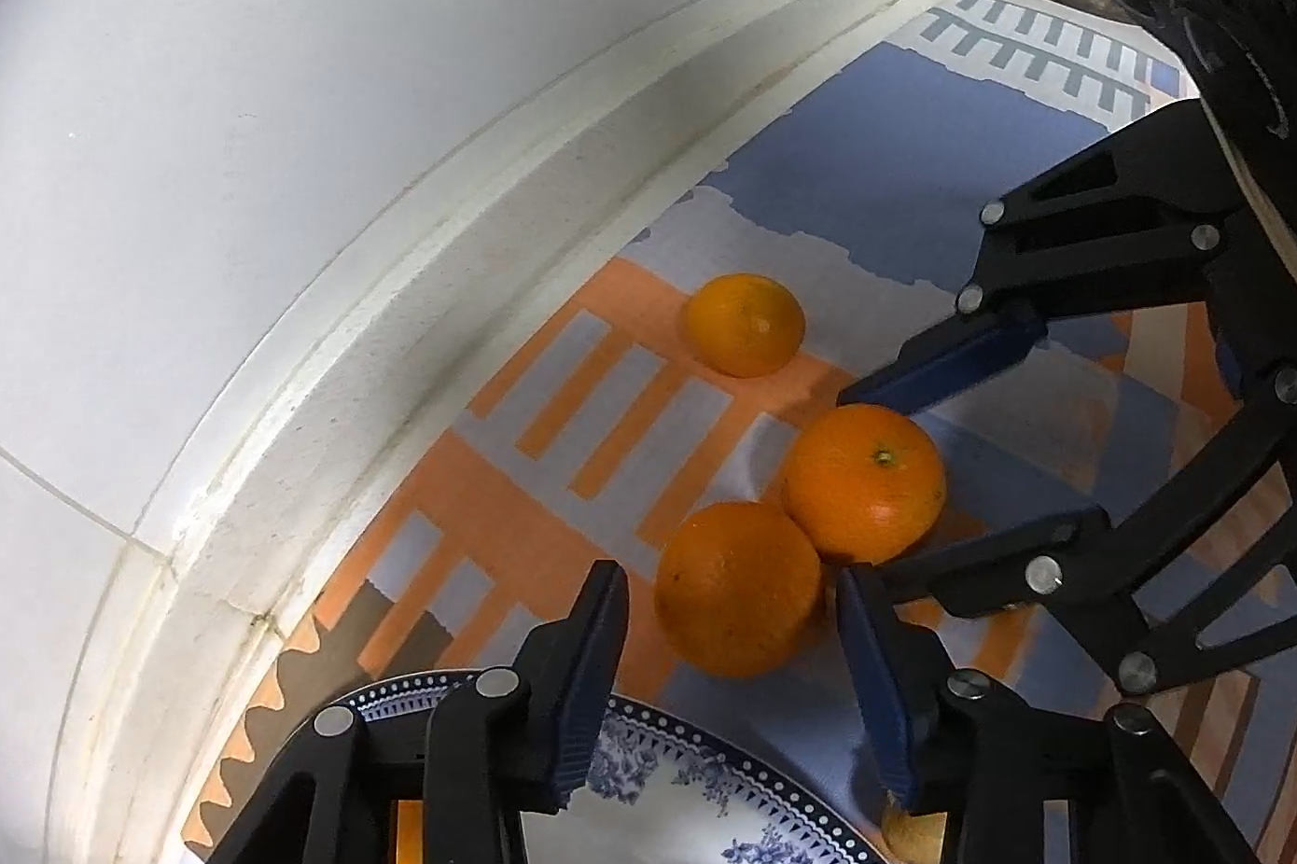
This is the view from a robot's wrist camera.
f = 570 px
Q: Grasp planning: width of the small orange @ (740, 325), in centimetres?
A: ~3.6 cm
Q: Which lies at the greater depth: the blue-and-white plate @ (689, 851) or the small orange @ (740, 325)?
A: the small orange
